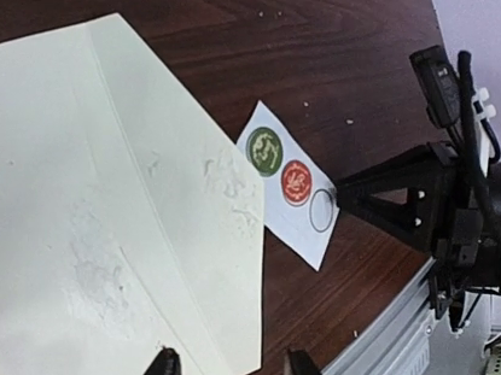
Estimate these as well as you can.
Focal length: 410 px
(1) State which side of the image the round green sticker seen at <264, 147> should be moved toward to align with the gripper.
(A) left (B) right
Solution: A
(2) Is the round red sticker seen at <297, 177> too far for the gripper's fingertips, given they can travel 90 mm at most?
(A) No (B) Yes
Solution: B
